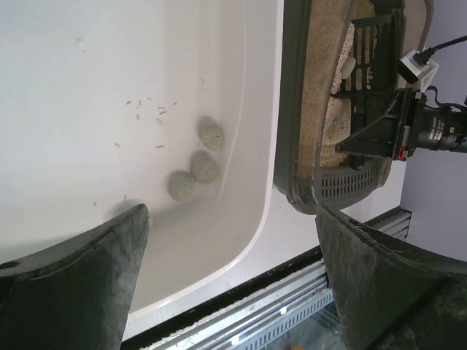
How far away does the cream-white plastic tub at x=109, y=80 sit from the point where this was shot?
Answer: 10.8 inches
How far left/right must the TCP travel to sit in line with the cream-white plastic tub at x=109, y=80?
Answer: 4.7 inches to the left
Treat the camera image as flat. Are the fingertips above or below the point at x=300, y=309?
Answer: above
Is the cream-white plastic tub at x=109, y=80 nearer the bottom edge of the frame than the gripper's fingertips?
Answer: no
